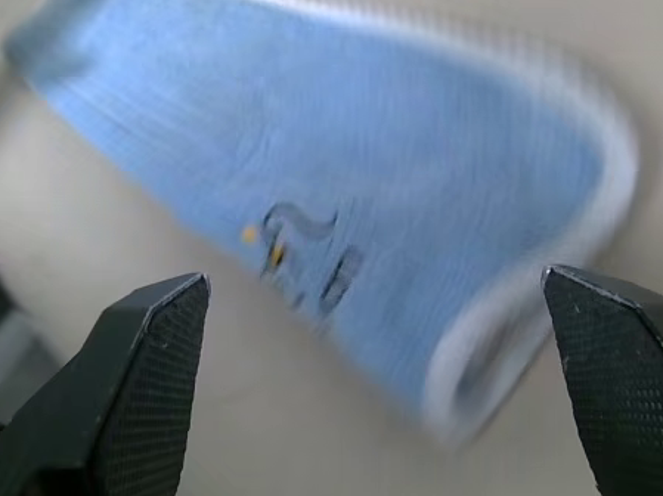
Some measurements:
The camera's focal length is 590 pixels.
Which one is more in the foreground, pixel (x=399, y=52) or pixel (x=620, y=368)? Return JSON.
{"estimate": "pixel (x=620, y=368)"}
What's the depth to the towel seen at (x=346, y=167)? Use centimetres. Return JSON.
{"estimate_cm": 20.4}
Let me know the depth of pixel (x=340, y=9). Use centimetres. Return JSON.
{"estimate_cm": 24.5}
How much larger is the depth of pixel (x=290, y=22) than that of pixel (x=510, y=86)? Use centimetres. Return JSON.
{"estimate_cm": 7.7}
Between pixel (x=631, y=461) and pixel (x=266, y=140), how much farther out is the latter? Use centimetres. Return JSON.
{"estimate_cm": 16.2}
how far is pixel (x=266, y=140) from pixel (x=399, y=52) in real life
Use centimetres. Return JSON.
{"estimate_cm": 6.3}
